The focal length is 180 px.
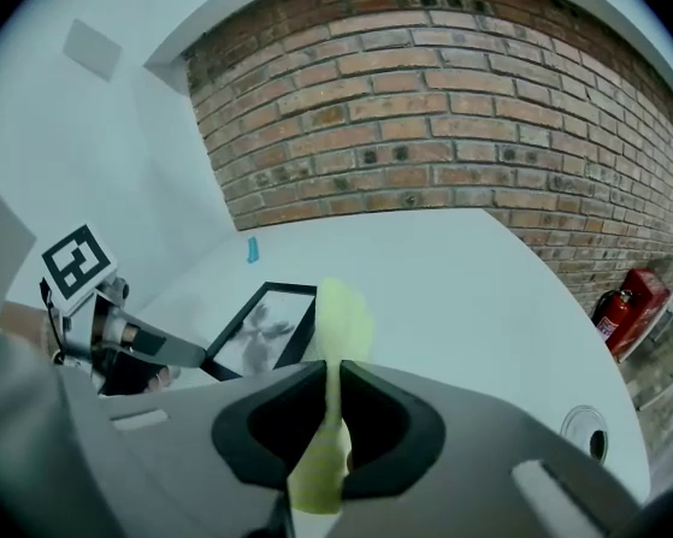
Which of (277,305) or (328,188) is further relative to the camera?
(328,188)

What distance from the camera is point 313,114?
1.220ft

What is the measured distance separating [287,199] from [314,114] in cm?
24.7

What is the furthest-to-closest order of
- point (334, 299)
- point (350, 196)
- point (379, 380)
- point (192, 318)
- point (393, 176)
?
point (350, 196)
point (393, 176)
point (192, 318)
point (334, 299)
point (379, 380)

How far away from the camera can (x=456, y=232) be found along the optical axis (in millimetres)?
313

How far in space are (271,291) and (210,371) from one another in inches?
5.22

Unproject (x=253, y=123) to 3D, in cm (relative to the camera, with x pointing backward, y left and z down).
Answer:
(-40.2, 23.3, -41.2)

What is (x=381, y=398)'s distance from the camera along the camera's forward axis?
0.07 metres

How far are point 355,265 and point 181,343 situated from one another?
0.25 metres

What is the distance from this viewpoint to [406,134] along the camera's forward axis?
358 millimetres

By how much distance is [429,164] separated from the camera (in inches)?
15.14

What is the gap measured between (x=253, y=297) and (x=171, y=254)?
390 mm

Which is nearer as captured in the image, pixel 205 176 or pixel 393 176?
pixel 393 176

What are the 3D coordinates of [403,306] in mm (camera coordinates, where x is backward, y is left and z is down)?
(-197, -77, 43)

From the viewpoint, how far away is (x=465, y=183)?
0.38 meters

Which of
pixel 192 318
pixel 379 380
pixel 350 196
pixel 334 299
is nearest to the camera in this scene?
pixel 379 380

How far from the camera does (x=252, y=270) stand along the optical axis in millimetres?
341

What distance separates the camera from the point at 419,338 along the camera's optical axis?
0.16 metres

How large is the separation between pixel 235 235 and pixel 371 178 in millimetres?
489

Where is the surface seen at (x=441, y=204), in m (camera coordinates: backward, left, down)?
(-0.430, -0.280, -0.175)

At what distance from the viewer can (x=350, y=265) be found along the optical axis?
28.6 centimetres

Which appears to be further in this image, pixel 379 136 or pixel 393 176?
pixel 393 176

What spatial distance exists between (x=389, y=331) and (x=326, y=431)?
10.8cm
